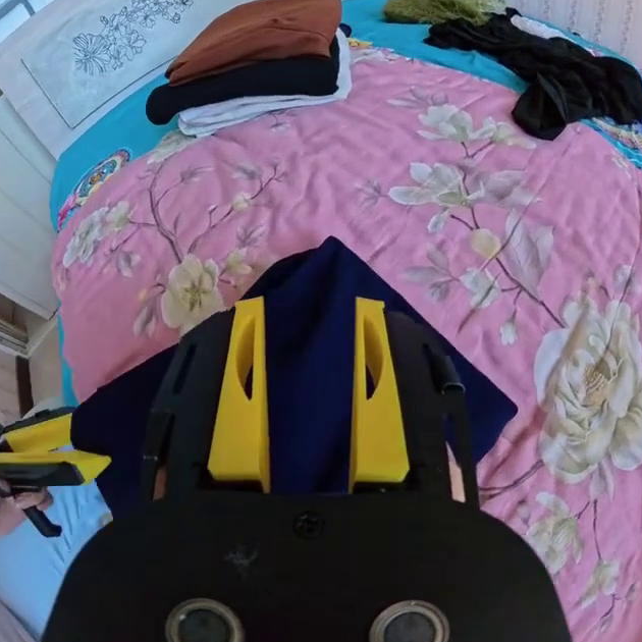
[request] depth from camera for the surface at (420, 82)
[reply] 36.1 centimeters.
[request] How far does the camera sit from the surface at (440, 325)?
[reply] 22.7 centimeters.
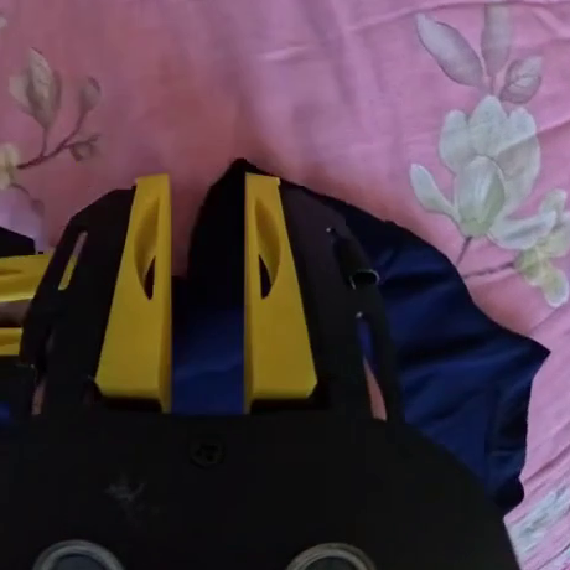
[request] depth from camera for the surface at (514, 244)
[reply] 20.1 centimeters.
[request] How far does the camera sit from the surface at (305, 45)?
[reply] 15.9 centimeters.
